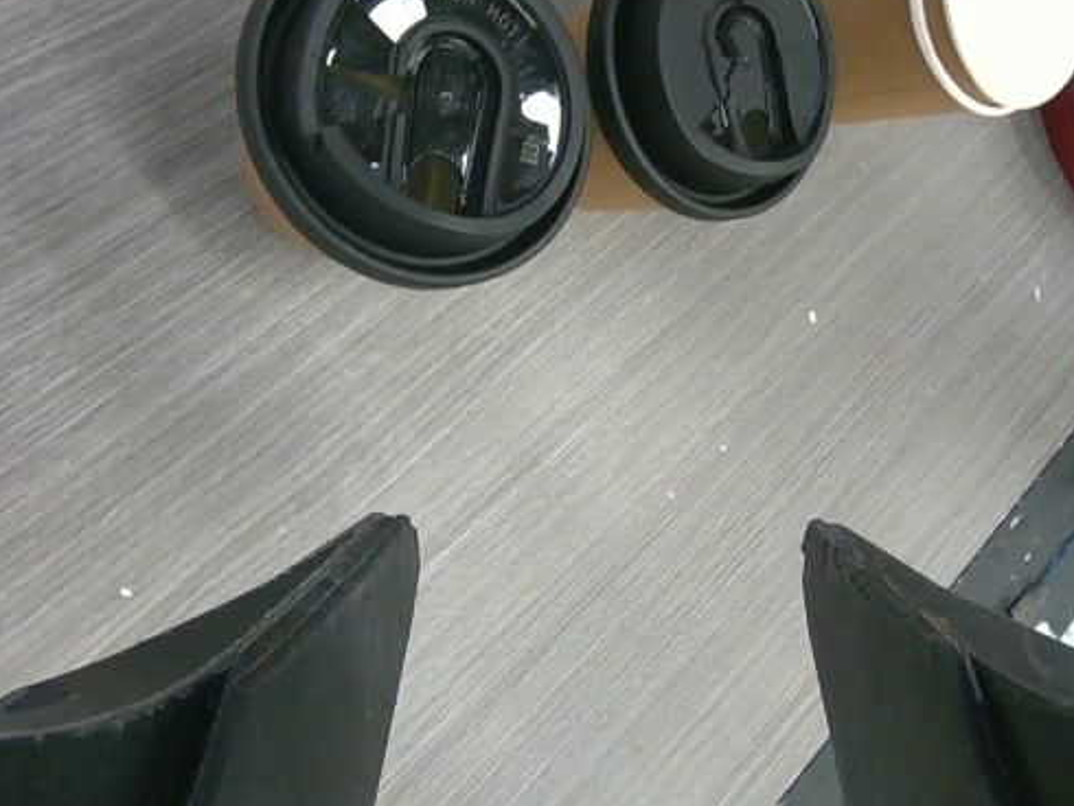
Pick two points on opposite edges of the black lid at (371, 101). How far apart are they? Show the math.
Real size ≈ 8.2 cm
Edges: (240, 101), (586, 101)
Size in the image = 586 - 240 = 346 px
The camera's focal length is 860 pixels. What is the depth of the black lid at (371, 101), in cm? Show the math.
Depth = focal length · real size / size in the image = 860 · 8.2 / 346 = 20.4 cm
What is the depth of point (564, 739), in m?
0.362
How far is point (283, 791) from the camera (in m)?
0.090
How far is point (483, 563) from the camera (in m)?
0.335
